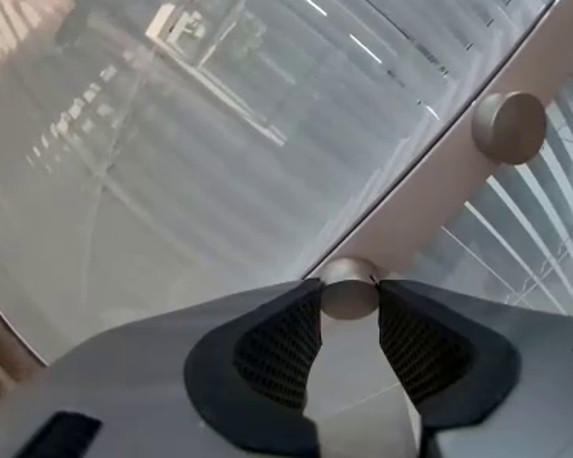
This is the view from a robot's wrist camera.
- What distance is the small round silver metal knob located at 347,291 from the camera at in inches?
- 4 inches
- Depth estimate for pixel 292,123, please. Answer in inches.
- 5 inches
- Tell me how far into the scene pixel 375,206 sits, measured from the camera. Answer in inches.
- 4 inches
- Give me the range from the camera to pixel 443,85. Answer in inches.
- 3 inches
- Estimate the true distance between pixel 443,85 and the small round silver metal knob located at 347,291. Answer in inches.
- 5 inches
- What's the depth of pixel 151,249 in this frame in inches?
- 7 inches
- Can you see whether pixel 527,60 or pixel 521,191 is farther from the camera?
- pixel 521,191
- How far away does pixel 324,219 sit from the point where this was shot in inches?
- 5 inches
